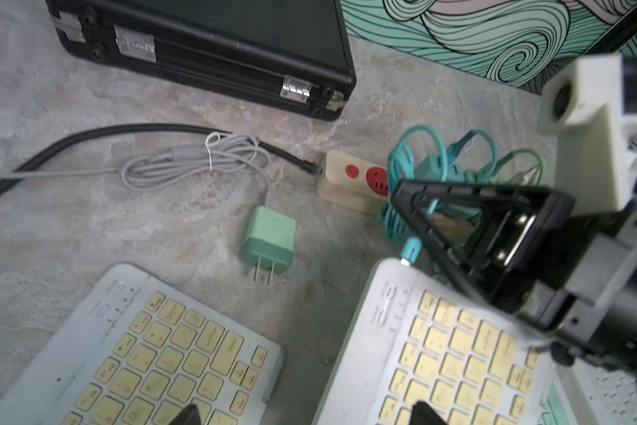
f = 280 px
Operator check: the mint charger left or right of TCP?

Left

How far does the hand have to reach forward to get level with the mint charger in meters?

Roughly 0.158 meters

